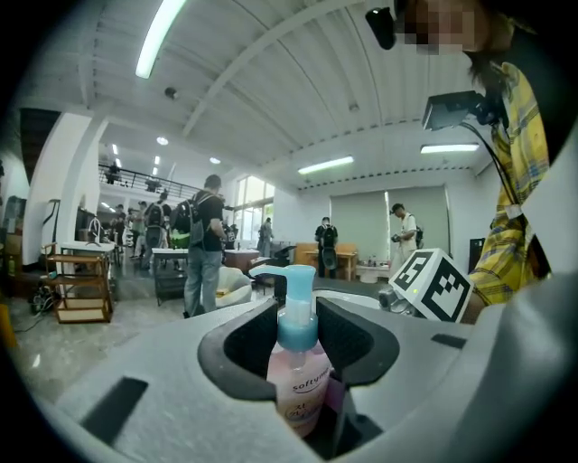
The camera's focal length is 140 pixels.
What distance is the surface at (247,224) from the camera at? Tell me briefly. Roughly 5.78 metres.
Give me the range from the camera to the surface at (398,125). Tell me briefly. Approximately 1.60 metres.
depth from camera for the surface at (193,148)
Answer in a sentence. It's about 2.05 metres away.
